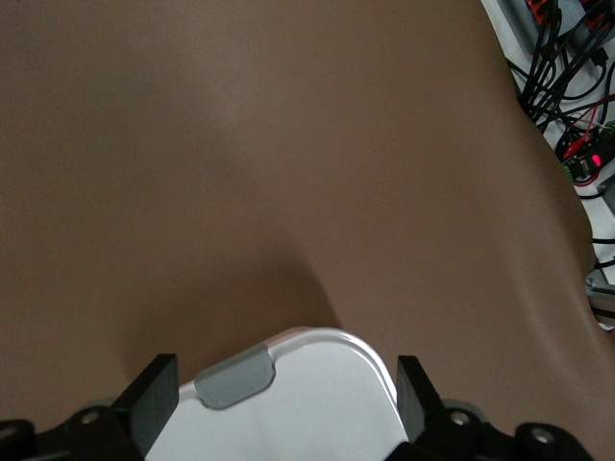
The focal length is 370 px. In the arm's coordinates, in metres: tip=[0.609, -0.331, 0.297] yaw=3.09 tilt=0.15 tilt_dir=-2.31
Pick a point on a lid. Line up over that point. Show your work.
Lid: at (308, 394)
Where the gripper would land: (280, 291)
Gap right in the image ~ 0.021 m
Gap up in the image ~ -0.068 m
Image right, in the arm's axes = (cos(yaw), sin(yaw)) = (cos(3.09), sin(3.09)) = (-0.999, 0.052)
Image up, in the arm's axes = (-sin(yaw), cos(yaw)) = (-0.052, -0.999)
Move = gap right * image right + gap up * image up = 0.021 * (-0.999, 0.052) + (-0.068) * (-0.052, -0.999) = (-0.017, 0.069) m
Target = tip + move = (0.609, -0.331) + (-0.017, 0.069) = (0.592, -0.262) m
Distance to move = sqrt((-0.017)**2 + 0.069**2) = 0.071 m
Lined up before moving (within 0.02 m)? 0.071 >= 0.02, so no
